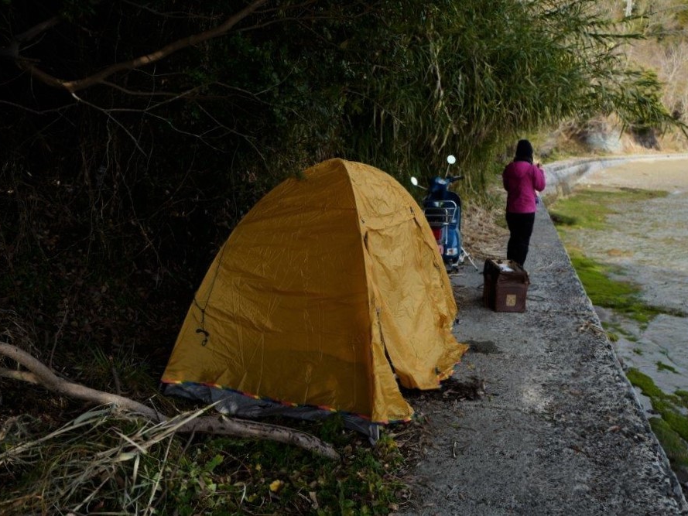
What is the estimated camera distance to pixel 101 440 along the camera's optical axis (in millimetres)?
2941

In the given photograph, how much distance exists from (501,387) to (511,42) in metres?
4.62

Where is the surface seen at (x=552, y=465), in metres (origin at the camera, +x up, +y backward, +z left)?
(-1.14, -3.32, -1.15)

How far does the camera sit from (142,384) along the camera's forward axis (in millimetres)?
3941

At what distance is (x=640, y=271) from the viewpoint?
9651 millimetres

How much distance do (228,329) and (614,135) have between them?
107 ft

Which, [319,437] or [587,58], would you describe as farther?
[587,58]

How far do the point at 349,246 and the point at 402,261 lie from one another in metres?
0.83

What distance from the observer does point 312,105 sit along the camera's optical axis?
4390 millimetres

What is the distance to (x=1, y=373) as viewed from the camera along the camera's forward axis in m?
2.87

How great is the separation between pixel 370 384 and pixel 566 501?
1.20 metres

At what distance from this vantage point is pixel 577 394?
13.5 feet

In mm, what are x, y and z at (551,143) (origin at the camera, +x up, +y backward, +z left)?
(4923, -25950, -8916)

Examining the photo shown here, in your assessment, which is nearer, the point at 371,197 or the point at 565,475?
the point at 565,475

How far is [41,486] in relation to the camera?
8.55 feet

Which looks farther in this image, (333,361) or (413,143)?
(413,143)

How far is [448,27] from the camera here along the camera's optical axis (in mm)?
5901

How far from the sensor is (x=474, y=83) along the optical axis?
23.5 feet

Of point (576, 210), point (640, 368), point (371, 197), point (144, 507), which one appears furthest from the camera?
point (576, 210)

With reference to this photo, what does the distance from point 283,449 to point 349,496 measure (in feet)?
1.67

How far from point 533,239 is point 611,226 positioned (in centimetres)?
567

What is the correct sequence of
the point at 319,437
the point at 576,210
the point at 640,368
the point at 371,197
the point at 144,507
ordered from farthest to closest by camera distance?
1. the point at 576,210
2. the point at 640,368
3. the point at 371,197
4. the point at 319,437
5. the point at 144,507

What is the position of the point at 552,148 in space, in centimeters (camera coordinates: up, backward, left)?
(486, -2670, -924)
